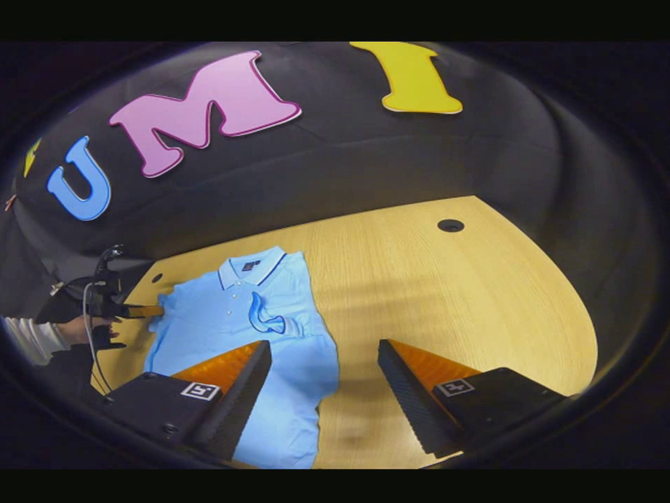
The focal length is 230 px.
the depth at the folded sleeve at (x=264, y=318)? 13.3in
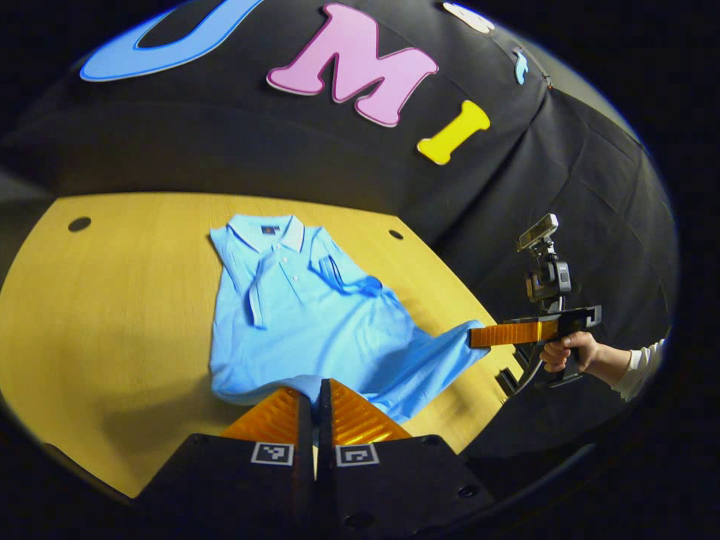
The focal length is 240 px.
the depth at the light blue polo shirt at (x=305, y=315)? 13.7in
